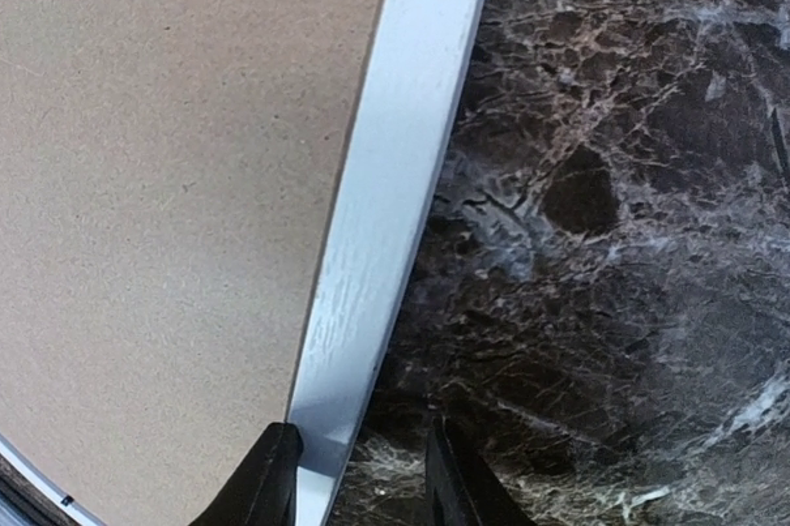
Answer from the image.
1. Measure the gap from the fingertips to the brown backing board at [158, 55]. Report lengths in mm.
It's 108 millimetres.
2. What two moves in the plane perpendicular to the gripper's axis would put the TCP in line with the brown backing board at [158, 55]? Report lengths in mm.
Move 54 millimetres to the left and 80 millimetres up.
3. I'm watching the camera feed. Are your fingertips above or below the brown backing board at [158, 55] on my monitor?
In the shot, the fingertips are below the brown backing board at [158, 55].
